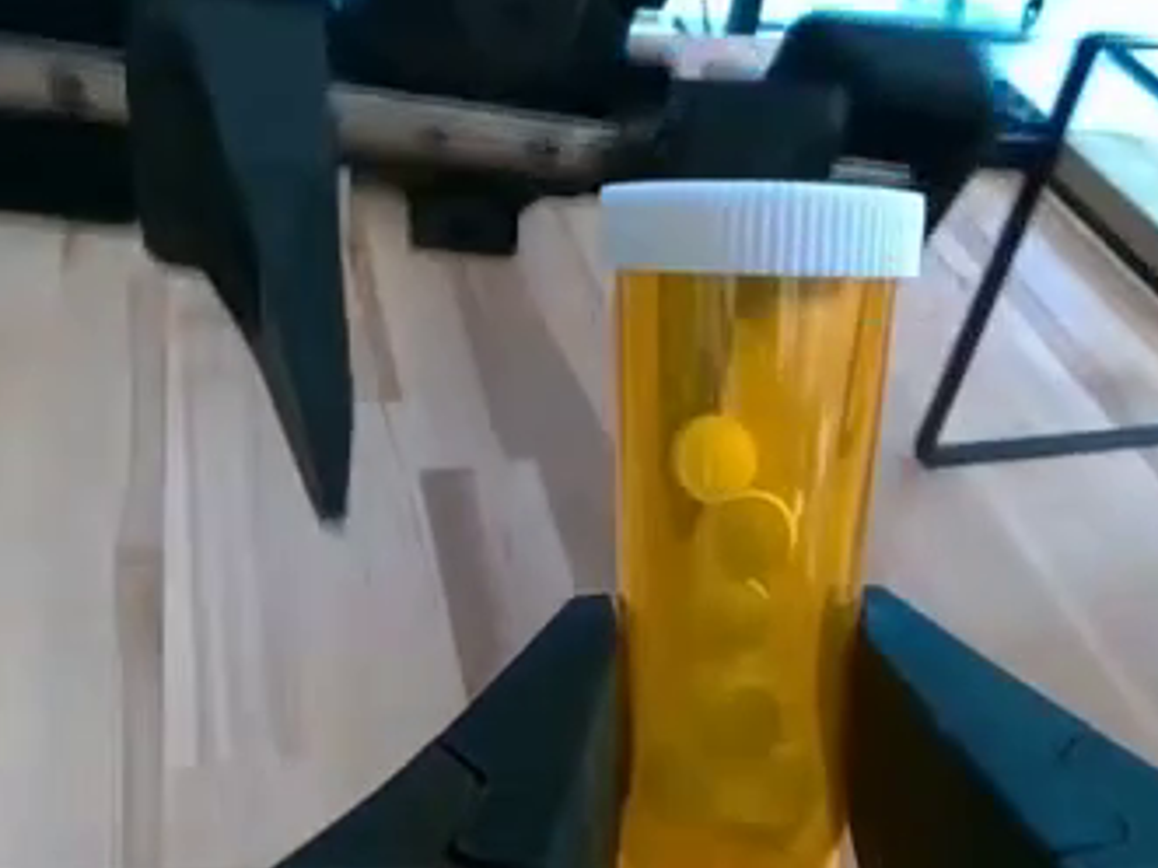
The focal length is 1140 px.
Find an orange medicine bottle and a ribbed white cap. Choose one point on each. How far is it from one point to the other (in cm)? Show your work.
Orange medicine bottle: pixel (760, 264), depth ≈ 8.7 cm
Ribbed white cap: pixel (683, 229), depth ≈ 8.8 cm
Difference in the image plane ≈ 0.7 cm
Depth difference = 8.8 − 8.7 = 0.1 cm
Straight-line distance = √(difference in the image plane² + depth difference²) = √(0.7² + 0.1²) = 0.7 cm
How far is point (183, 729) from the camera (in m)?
0.325
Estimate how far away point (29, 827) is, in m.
0.296
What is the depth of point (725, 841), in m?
0.094
